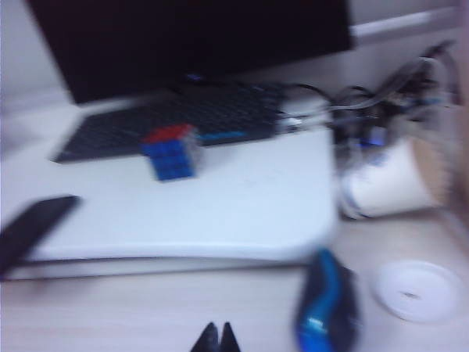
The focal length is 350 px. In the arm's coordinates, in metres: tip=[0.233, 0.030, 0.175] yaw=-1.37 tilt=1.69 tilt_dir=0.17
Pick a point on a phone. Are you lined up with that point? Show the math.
Phone: at (31, 227)
Going straight down, the gripper lands: below the picture
Error right in the picture ≈ -0.307 m
Error up in the picture ≈ 0.313 m
Picture right, in the arm's axes = (cos(yaw), sin(yaw)) = (cos(-1.37), sin(-1.37)) = (0.199, -0.980)
Picture up, in the arm's axes = (-sin(yaw), cos(yaw)) = (0.980, 0.199)
Move = error right · picture right + error up · picture up = -0.307 · (0.199, -0.980) + 0.313 · (0.980, 0.199) = (0.246, 0.363) m
Target = tip + move = (0.233, 0.030) + (0.246, 0.363) = (0.479, 0.393) m
Distance to move = √(0.246² + 0.363²) = 0.439 m
Lined up (within 0.02 m)? 0.439 ≥ 0.02, so no
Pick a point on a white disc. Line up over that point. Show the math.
White disc: at (418, 292)
Going straight down, the gripper lands: below the picture
Error right in the picture ≈ 0.114 m
Error up in the picture ≈ 0.173 m
Picture right, in the arm's axes = (cos(yaw), sin(yaw)) = (cos(-1.37), sin(-1.37)) = (0.199, -0.980)
Picture up, in the arm's axes = (-sin(yaw), cos(yaw)) = (0.980, 0.199)
Move = error right · picture right + error up · picture up = 0.114 · (0.199, -0.980) + 0.173 · (0.980, 0.199) = (0.192, -0.077) m
Target = tip + move = (0.233, 0.030) + (0.192, -0.077) = (0.425, -0.047) m
Distance to move = √(0.192² + (-0.077)²) = 0.207 m
Already lined up (within 0.02 m)? 0.207 ≥ 0.02, so no
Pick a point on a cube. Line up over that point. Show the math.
Cube: at (170, 151)
Going straight down, the gripper lands: below the picture
Error right in the picture ≈ -0.123 m
Error up in the picture ≈ 0.373 m
Picture right, in the arm's axes = (cos(yaw), sin(yaw)) = (cos(-1.37), sin(-1.37)) = (0.199, -0.980)
Picture up, in the arm's axes = (-sin(yaw), cos(yaw)) = (0.980, 0.199)
Move = error right · picture right + error up · picture up = -0.123 · (0.199, -0.980) + 0.373 · (0.980, 0.199) = (0.341, 0.195) m
Target = tip + move = (0.233, 0.030) + (0.341, 0.195) = (0.574, 0.225) m
Distance to move = √(0.341² + 0.195²) = 0.393 m
Already lined up (within 0.02 m)? 0.393 ≥ 0.02, so no
